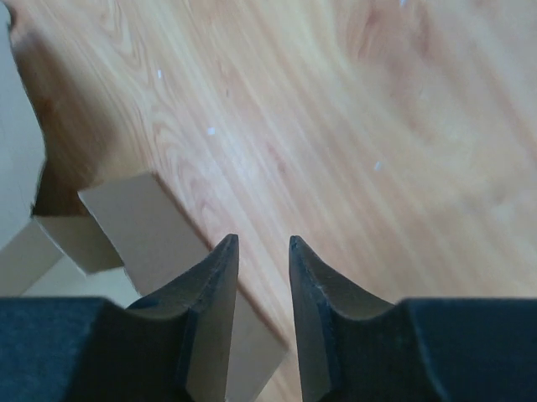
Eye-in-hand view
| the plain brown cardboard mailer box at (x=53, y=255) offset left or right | 18.2 cm to the left. |
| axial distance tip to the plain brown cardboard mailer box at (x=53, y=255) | 6.5 cm. |
